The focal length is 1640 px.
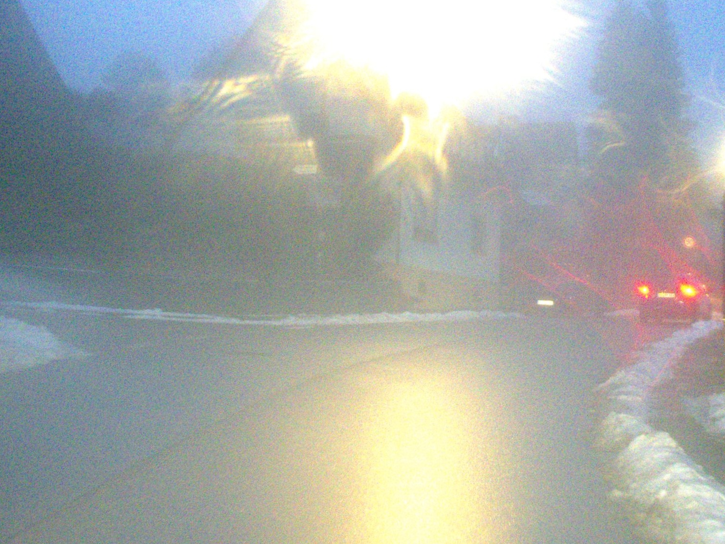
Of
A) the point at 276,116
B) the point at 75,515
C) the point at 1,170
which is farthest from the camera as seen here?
the point at 276,116

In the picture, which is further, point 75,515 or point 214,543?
point 75,515

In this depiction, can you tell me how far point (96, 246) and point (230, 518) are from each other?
92.5 feet

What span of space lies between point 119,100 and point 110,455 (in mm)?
34800

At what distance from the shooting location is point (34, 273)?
36.0 metres

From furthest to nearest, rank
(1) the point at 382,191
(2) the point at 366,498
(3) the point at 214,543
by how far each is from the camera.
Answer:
(1) the point at 382,191 > (2) the point at 366,498 > (3) the point at 214,543

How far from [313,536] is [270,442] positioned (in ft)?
15.3

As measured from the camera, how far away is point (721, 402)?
1764cm

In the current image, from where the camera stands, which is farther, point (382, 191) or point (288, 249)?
point (382, 191)

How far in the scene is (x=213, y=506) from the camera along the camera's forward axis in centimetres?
1006

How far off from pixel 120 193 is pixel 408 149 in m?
15.8

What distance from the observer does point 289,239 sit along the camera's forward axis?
39283mm

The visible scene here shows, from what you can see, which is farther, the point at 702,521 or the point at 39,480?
the point at 39,480

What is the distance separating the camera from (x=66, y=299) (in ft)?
113

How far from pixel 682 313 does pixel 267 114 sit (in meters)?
14.9

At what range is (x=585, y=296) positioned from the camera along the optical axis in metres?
53.1

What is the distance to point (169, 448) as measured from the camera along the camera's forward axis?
41.8 feet

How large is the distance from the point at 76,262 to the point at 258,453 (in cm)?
2510

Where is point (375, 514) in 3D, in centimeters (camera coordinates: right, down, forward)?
(8, 146, 998)

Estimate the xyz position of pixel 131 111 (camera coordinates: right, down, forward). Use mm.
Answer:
(-6589, -4539, 46805)

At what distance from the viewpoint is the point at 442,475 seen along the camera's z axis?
11790 millimetres

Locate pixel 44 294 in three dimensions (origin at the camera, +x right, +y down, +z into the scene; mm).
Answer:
(-6927, 495, 35819)

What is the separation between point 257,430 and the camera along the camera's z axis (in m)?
14.4
